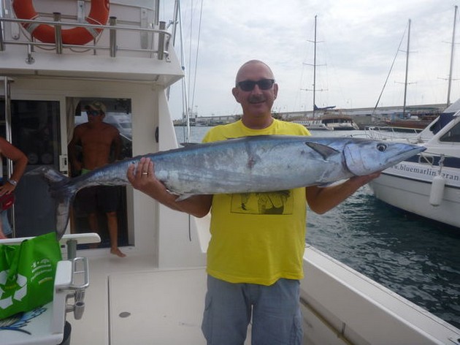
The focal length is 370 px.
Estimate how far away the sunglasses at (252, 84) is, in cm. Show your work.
Endpoints: (236, 85), (274, 82)
Actual size: about 16.0 cm
Size in pixels = sqrt((274 - 236)^2 + (85 - 82)^2) = 38 px
Depth = focal length * actual size / size in pixels = 370 * 16.0 / 38 = 155.8 cm
